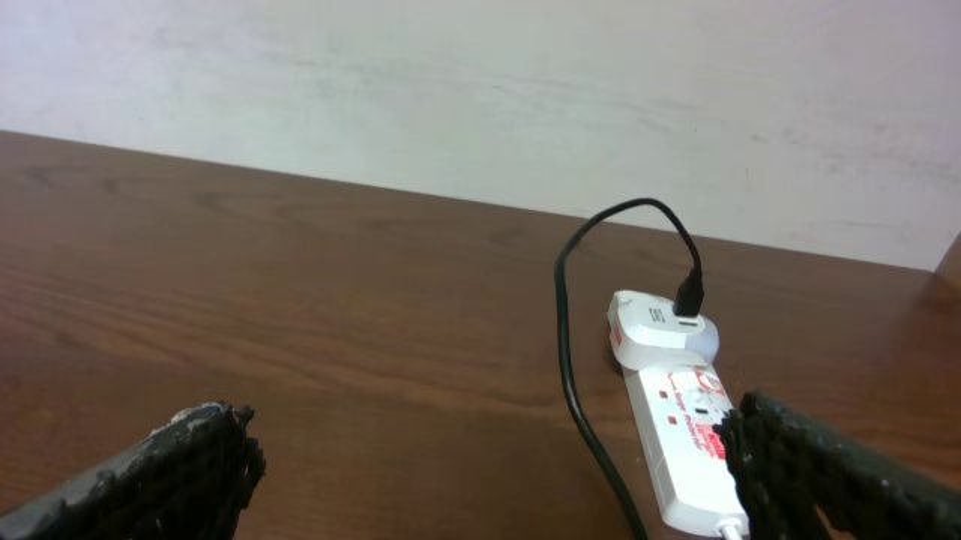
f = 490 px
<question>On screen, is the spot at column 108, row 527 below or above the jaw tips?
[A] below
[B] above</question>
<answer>A</answer>
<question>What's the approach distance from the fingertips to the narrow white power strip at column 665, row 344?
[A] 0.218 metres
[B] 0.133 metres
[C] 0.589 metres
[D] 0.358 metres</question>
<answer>A</answer>
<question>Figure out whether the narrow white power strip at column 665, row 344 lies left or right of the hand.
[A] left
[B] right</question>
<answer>B</answer>
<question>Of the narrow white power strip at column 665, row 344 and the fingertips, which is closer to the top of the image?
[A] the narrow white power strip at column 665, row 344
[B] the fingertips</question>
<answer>A</answer>
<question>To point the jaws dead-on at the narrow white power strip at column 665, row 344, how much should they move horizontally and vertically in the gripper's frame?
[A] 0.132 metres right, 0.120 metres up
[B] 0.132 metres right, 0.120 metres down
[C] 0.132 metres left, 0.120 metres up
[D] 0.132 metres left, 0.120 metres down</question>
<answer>B</answer>
